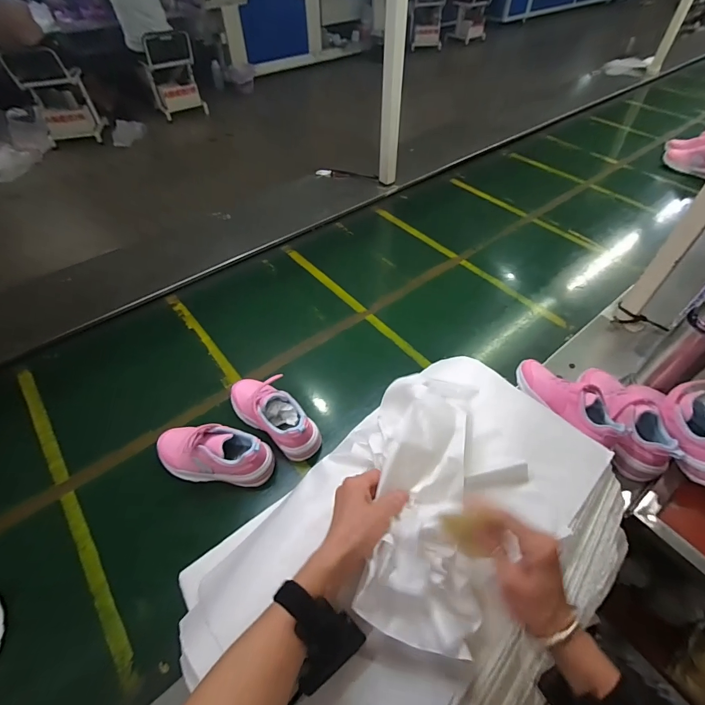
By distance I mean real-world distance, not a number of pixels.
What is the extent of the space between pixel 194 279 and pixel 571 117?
1.863 m

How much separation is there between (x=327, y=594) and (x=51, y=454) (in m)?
0.657

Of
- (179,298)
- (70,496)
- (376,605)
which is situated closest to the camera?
(376,605)

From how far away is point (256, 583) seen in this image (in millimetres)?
443

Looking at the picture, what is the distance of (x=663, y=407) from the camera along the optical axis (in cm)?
64.2

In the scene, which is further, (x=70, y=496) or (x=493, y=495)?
(x=70, y=496)

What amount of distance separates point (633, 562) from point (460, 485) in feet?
1.834

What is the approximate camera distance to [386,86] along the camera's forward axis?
1.079 meters

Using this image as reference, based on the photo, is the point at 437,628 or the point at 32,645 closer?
the point at 437,628

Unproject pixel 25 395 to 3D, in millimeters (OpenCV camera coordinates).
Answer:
(-692, 92, 820)

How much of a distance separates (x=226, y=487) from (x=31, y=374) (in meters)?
0.549

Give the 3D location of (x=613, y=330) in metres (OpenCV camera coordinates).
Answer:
(0.622, -0.052, 0.901)

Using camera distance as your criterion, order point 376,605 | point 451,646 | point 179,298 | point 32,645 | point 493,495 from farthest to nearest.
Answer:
point 179,298, point 32,645, point 493,495, point 376,605, point 451,646

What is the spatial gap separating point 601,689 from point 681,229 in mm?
785

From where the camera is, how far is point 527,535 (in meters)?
0.358

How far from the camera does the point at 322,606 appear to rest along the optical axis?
369 mm

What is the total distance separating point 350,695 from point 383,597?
8.6 cm

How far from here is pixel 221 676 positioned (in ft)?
0.994

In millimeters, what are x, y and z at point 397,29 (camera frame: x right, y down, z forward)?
(115, -825, 969)

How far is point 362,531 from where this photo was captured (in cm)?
39.6

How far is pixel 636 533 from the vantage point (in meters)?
0.744

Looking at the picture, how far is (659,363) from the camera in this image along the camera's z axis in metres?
0.724

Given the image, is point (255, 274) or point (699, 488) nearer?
point (699, 488)
